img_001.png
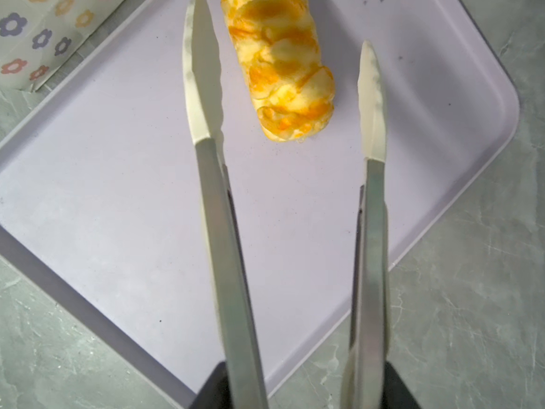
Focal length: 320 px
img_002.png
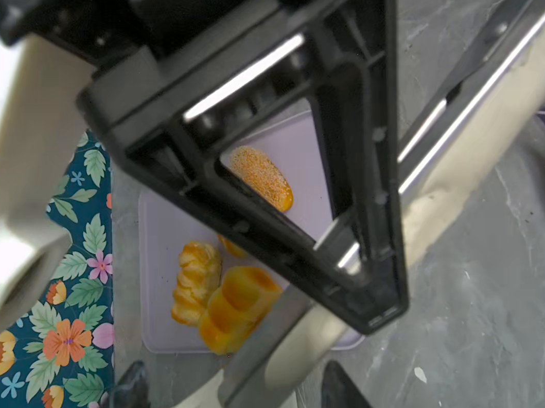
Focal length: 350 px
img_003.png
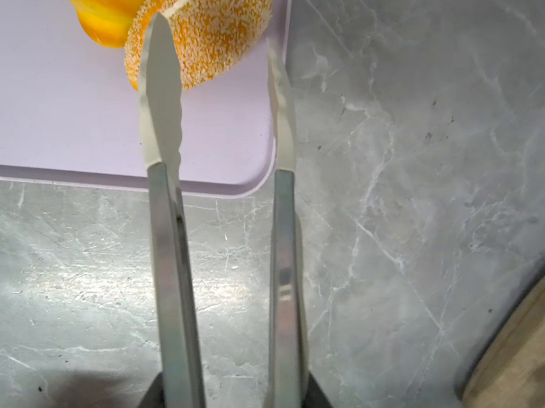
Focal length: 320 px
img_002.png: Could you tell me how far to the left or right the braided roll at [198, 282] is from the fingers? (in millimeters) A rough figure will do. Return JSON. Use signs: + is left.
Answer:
{"left_mm": 49}
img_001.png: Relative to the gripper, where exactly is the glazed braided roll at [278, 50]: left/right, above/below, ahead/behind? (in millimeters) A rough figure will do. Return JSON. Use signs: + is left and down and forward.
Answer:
{"left_mm": 12, "down_mm": -74, "forward_mm": 163}
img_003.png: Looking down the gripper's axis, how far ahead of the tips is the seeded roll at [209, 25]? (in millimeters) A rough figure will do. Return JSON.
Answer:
{"result_mm": 159}
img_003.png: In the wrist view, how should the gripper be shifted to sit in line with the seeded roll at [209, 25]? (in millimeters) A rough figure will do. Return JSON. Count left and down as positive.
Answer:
{"left_mm": 11, "down_mm": -92}
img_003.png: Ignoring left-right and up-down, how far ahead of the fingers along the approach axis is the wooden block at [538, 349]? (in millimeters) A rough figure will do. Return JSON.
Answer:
{"result_mm": 122}
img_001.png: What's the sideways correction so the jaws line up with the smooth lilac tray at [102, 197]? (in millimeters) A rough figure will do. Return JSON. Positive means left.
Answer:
{"left_mm": 148}
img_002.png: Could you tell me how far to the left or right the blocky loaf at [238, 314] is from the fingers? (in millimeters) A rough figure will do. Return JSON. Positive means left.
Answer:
{"left_mm": -7}
